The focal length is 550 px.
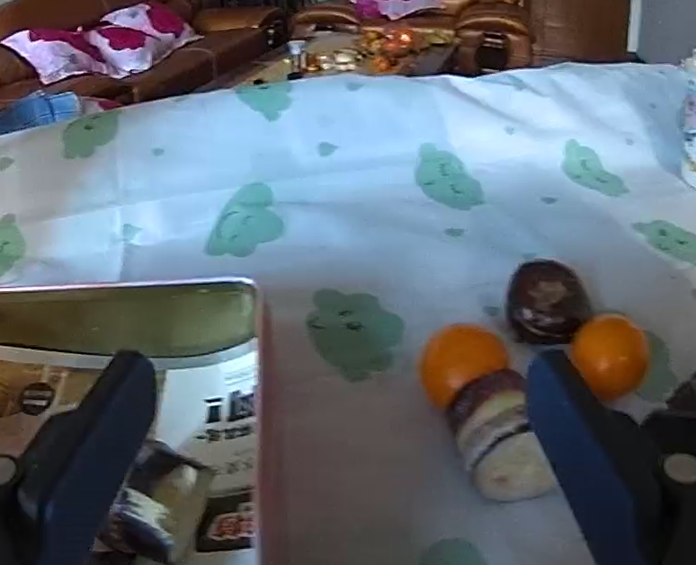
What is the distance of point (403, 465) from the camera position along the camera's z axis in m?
0.20

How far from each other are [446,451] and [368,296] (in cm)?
10.5

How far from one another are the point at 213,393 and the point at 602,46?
4.43 m

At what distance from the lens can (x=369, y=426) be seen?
215 mm

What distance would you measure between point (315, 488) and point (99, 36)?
105.86 inches

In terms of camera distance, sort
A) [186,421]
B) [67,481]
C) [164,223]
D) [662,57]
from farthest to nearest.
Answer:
[662,57]
[164,223]
[186,421]
[67,481]

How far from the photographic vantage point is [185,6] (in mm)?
3172

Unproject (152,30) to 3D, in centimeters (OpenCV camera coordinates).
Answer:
(-104.5, -131.1, 256.0)

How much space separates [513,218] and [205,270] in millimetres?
196

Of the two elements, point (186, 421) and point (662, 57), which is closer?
point (186, 421)

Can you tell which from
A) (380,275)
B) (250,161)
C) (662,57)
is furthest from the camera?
(662,57)

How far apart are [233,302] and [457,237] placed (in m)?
0.16

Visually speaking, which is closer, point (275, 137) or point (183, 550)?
point (183, 550)

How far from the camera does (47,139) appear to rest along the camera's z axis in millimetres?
347

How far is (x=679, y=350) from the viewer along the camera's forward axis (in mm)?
233

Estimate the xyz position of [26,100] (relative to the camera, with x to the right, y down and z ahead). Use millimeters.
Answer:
(-909, -488, 1294)

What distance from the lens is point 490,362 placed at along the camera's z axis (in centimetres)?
20.2

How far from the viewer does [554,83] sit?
423 mm

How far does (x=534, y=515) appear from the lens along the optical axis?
176mm

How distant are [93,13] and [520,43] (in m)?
2.48

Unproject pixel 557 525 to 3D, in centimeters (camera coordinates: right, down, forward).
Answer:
(7.3, 8.7, 17.1)

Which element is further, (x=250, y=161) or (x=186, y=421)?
(x=250, y=161)

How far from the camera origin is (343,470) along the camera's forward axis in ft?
0.65
